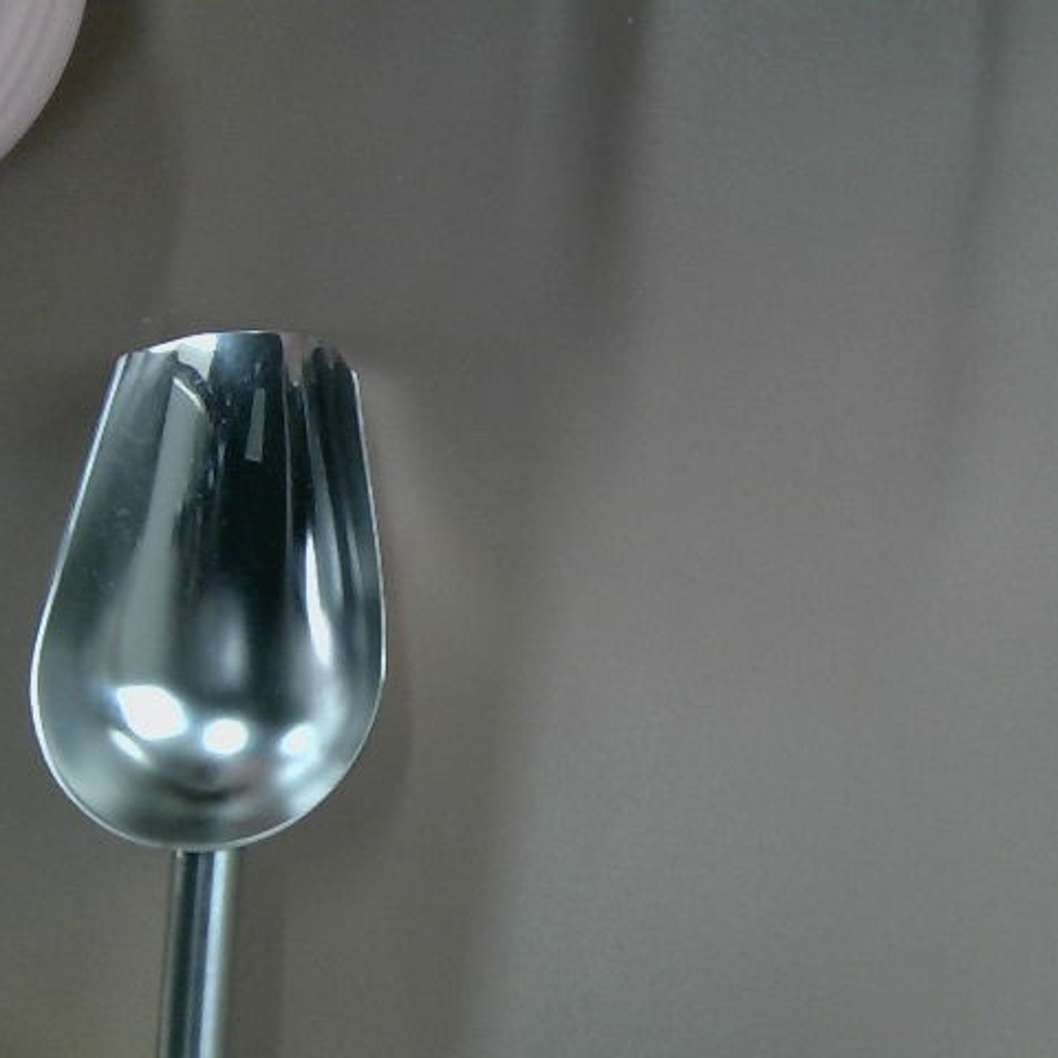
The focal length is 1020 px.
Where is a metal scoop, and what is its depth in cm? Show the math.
Pixel: (210, 660)
Edges: (35, 646), (366, 731)
Apparent size = √((366 - 35)² + (731 - 646)²) = 342 px
Physical size ≈ 9.2 cm
Distance from the camera = focal length × physical size / apparent size = 1020 × 9.2 / 342 = 27.4 cm
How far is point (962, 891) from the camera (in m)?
0.315
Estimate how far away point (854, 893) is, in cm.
31.6
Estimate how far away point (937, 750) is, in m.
0.312
